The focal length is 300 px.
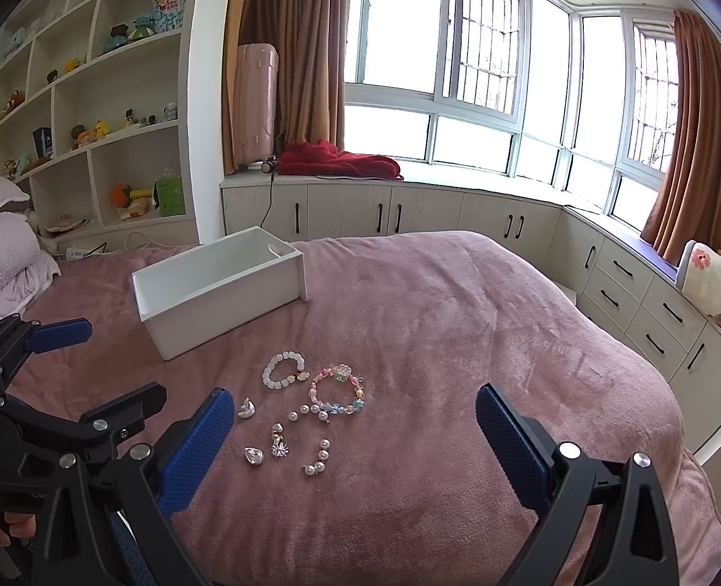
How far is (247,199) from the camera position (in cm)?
110.3

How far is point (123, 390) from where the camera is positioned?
33.2 centimetres

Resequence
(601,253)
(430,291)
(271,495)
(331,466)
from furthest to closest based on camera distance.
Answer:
(601,253)
(430,291)
(331,466)
(271,495)

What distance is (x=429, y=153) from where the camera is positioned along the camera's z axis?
1724 millimetres

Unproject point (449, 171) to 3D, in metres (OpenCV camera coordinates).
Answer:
(0.521, -0.710, 1.593)

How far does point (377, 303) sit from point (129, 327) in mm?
489

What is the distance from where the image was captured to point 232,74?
89.4 centimetres

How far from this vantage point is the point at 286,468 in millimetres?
281

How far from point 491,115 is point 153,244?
2016 mm

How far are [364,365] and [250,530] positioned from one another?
27.2 centimetres

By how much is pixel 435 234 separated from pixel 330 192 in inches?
21.00

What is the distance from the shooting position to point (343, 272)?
2.072ft

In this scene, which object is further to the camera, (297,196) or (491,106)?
(491,106)

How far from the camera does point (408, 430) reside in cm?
32.3

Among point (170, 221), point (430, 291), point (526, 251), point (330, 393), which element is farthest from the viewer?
point (526, 251)

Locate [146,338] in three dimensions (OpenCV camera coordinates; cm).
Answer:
(-38.5, 8.0, 43.4)

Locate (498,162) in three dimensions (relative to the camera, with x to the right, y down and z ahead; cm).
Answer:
(100.0, -94.8, 185.1)

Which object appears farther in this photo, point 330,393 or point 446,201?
point 446,201

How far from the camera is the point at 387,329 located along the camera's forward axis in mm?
488

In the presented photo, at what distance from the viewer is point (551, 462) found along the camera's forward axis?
6.3 centimetres

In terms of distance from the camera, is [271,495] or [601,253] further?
[601,253]

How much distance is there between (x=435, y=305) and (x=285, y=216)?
84.3cm

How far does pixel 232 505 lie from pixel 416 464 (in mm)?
201
